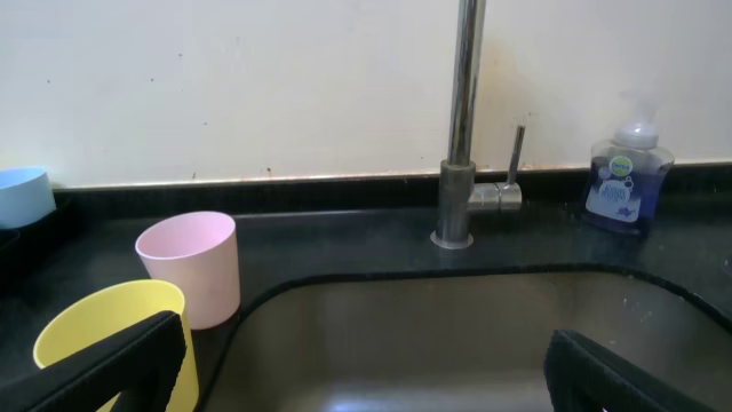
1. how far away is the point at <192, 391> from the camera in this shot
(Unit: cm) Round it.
24
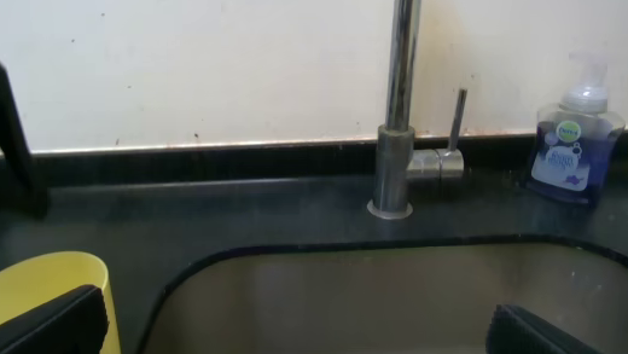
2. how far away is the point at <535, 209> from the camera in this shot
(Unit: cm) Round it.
41
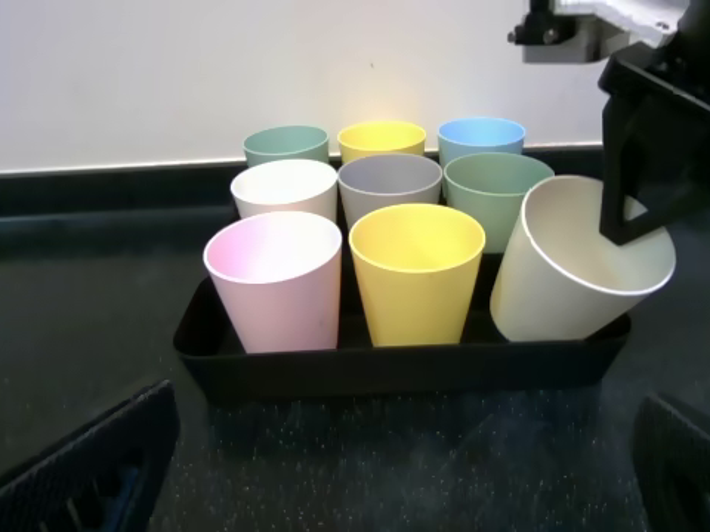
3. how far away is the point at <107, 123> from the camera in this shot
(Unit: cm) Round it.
48
